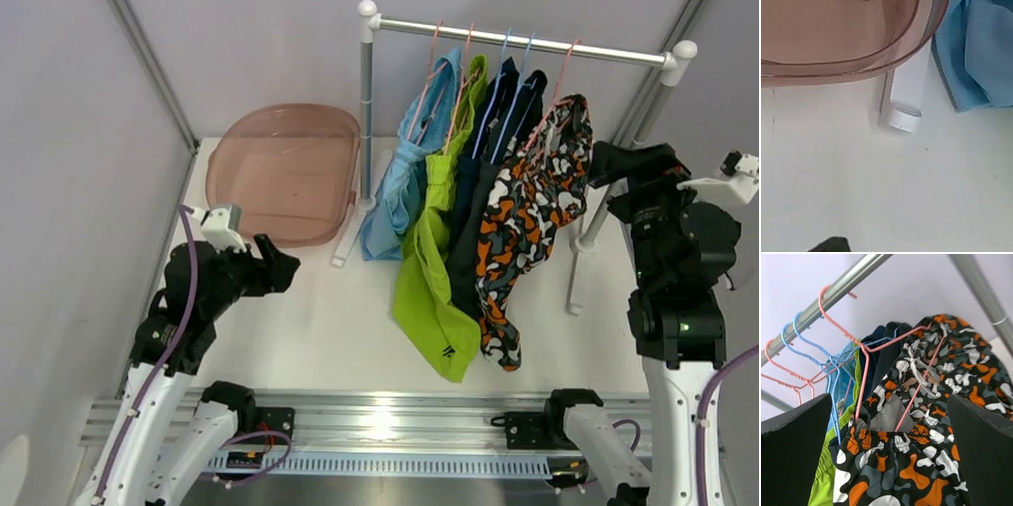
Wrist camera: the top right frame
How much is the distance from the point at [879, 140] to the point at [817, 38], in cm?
10.2 centimeters

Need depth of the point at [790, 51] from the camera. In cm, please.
40.8 centimeters

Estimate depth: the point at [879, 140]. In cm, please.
40.0 centimeters

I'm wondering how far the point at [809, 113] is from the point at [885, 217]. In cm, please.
10.3 centimeters

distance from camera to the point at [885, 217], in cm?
37.6 centimeters

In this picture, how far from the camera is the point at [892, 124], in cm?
39.2 centimeters

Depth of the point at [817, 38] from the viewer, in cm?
41.9 centimeters

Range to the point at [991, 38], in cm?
41.2 centimeters

